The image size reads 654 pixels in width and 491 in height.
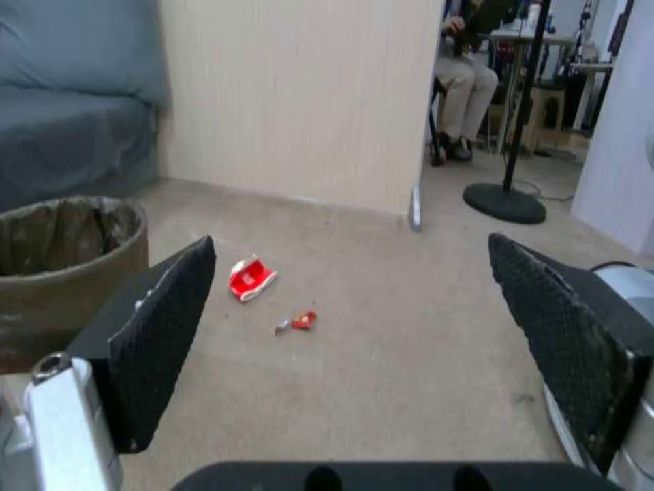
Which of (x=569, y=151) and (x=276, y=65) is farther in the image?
(x=569, y=151)

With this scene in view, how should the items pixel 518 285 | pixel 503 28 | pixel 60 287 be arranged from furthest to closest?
pixel 503 28 > pixel 60 287 > pixel 518 285

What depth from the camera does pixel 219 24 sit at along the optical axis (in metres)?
1.371

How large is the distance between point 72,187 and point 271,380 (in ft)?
2.970

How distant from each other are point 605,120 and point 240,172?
1744mm

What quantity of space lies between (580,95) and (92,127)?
5732 millimetres

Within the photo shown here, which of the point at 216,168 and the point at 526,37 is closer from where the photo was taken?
the point at 216,168

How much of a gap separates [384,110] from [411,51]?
0.652ft

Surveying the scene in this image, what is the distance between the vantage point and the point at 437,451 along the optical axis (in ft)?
2.045

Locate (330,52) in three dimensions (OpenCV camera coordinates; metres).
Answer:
(0.004, -0.596, 1.349)

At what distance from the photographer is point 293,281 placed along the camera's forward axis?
102.1cm

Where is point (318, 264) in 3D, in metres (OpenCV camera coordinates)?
(-0.038, 0.048, 1.108)

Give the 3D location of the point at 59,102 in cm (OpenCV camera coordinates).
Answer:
(-96.7, -38.3, 115.6)

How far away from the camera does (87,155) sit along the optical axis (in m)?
1.131

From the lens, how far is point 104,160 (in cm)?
120.4

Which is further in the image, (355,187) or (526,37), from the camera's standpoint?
(526,37)

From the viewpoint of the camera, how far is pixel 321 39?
1.338 meters

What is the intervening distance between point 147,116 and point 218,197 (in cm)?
39.9

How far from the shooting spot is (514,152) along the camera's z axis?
1645mm

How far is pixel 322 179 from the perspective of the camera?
1.509 m

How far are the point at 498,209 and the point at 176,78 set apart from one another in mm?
1586

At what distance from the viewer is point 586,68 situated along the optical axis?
4372 millimetres

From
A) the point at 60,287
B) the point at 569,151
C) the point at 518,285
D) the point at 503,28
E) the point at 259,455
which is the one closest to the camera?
the point at 518,285
